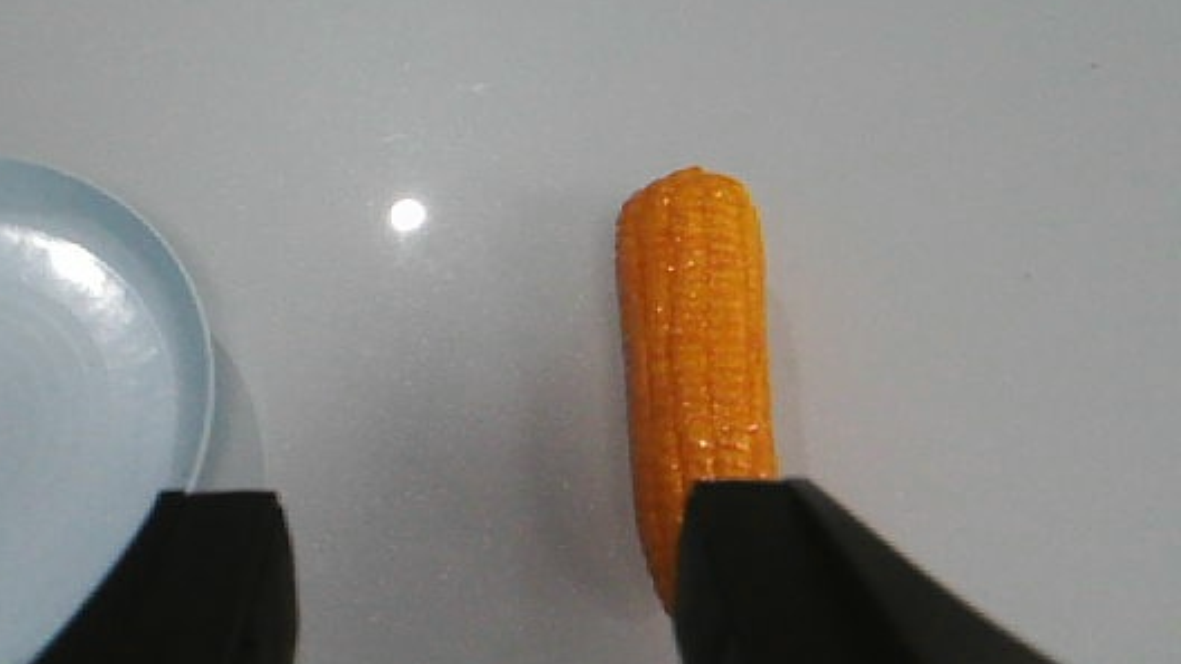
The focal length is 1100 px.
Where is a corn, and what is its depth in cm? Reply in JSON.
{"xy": [692, 240], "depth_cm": 32.0}
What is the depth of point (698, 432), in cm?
29.7
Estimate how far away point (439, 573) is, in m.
0.333
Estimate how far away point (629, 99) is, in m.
0.401
